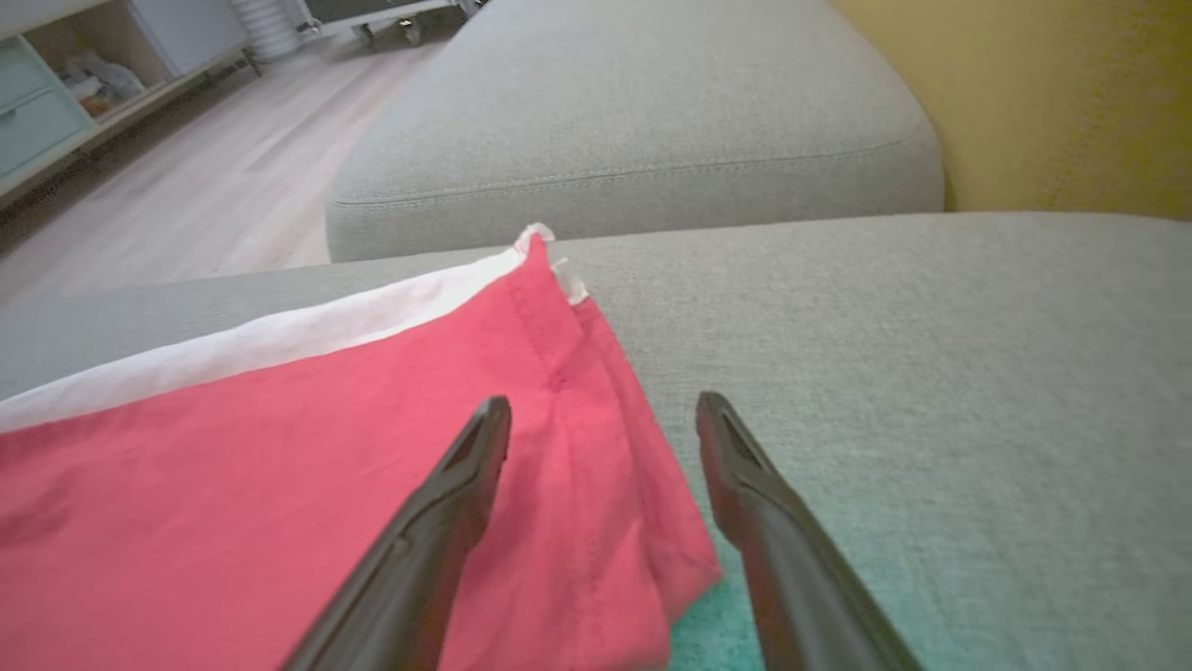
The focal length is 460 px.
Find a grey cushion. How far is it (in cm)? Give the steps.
Location: (606, 117)
Endpoints: (367, 135), (907, 89)
Size in pixels = sqrt((907 - 367)**2 + (135 - 89)**2) = 542 px
Real size ~ 49.8 cm
Depth = focal length * real size / size in pixels = 460 * 49.8 / 542 = 42.3 cm
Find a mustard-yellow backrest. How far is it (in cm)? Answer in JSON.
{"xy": [1049, 80], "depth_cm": 28.5}
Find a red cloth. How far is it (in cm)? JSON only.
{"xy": [200, 501], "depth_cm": 13.3}
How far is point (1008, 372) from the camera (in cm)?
14.9
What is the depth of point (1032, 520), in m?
0.116
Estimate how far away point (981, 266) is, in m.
0.191
